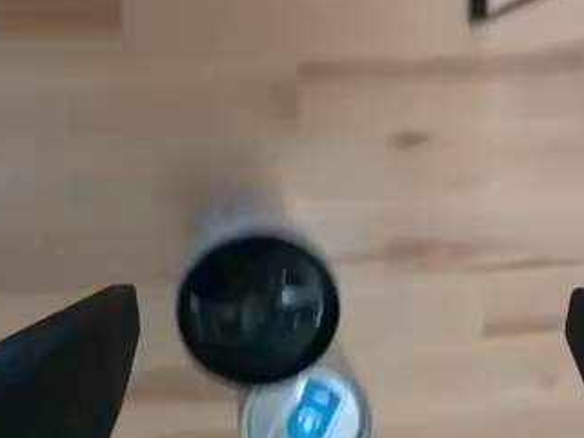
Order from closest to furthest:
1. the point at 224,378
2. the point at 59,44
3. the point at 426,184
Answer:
the point at 224,378 < the point at 59,44 < the point at 426,184

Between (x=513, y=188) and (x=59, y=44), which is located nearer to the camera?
(x=59, y=44)

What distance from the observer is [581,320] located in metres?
0.10

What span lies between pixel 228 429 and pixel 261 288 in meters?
0.21

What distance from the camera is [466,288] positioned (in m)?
0.37

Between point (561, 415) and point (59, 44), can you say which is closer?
point (59, 44)

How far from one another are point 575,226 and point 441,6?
0.534ft

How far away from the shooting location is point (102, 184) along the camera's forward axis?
340mm

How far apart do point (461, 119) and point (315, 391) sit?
0.670 ft

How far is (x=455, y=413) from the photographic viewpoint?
0.38m

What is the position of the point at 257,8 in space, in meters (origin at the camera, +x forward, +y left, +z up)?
(0.334, 0.020, 0.120)

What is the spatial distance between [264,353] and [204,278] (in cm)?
3.2

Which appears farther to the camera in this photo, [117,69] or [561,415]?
[561,415]

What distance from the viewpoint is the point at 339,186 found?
353mm

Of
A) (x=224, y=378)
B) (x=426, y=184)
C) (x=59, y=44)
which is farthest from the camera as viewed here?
(x=426, y=184)

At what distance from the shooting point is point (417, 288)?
0.37 metres

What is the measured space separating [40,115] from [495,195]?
0.27 meters

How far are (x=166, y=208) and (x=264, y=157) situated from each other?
6.5 cm

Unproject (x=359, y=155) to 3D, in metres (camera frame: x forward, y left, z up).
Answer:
(0.352, -0.040, 0.038)

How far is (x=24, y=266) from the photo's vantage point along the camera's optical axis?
34.2 centimetres

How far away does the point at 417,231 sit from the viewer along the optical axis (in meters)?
0.36

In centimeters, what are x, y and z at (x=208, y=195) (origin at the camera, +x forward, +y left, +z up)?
(34.6, 4.9, 1.4)

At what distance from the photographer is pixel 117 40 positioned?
329mm
